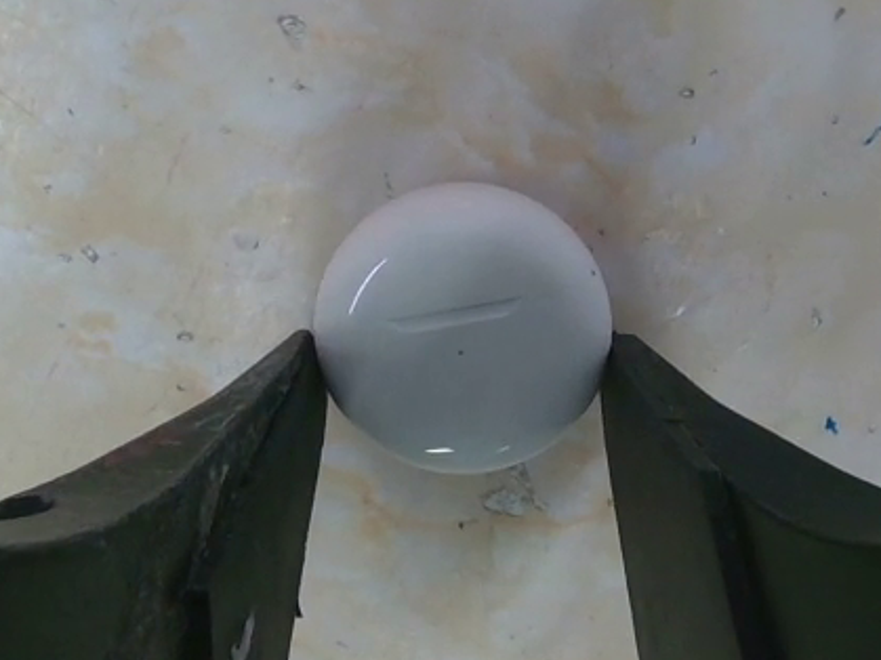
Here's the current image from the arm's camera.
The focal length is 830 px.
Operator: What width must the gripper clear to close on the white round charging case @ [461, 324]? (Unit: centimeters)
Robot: 4.8
